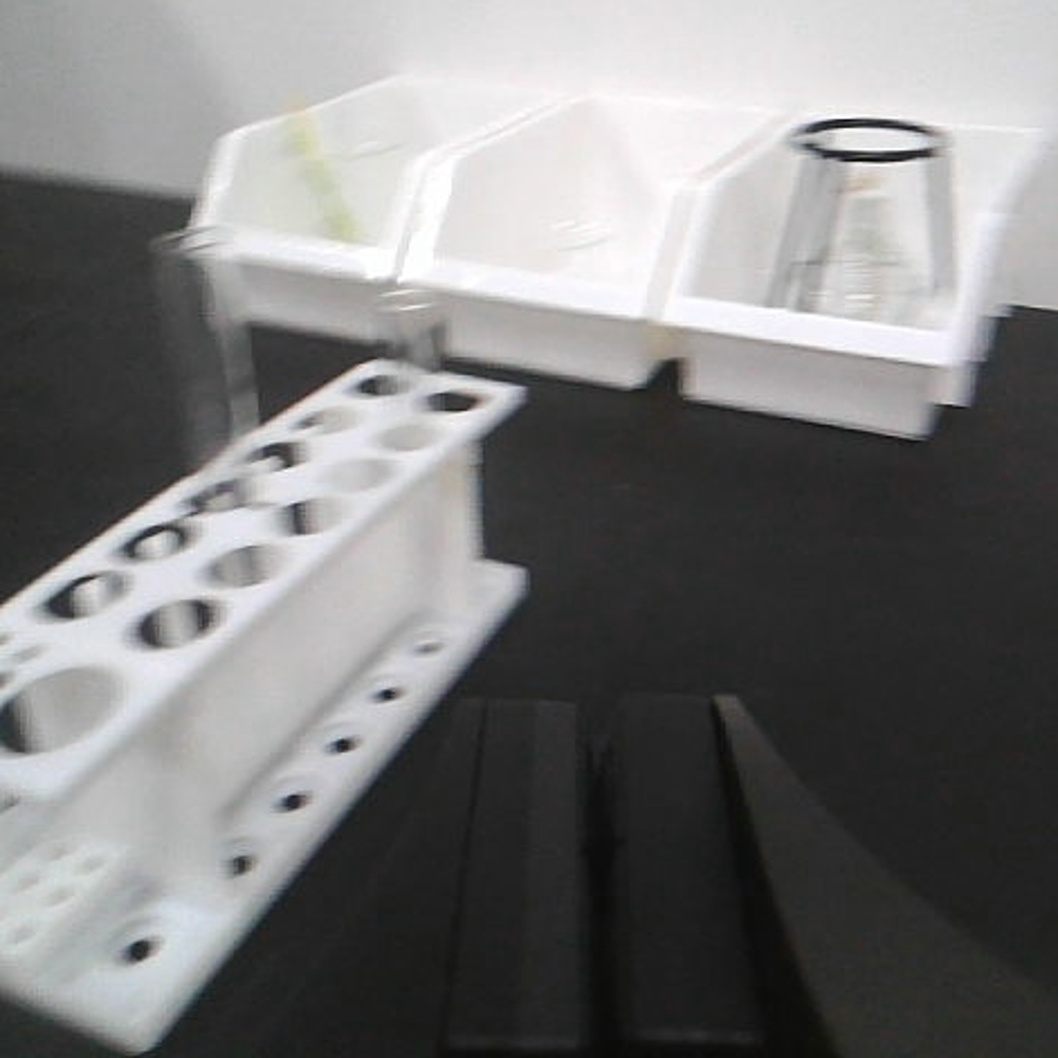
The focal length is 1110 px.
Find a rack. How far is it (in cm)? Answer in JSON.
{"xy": [212, 652], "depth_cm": 30.0}
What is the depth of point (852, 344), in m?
0.546
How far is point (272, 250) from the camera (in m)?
0.687
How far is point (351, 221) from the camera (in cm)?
76.6
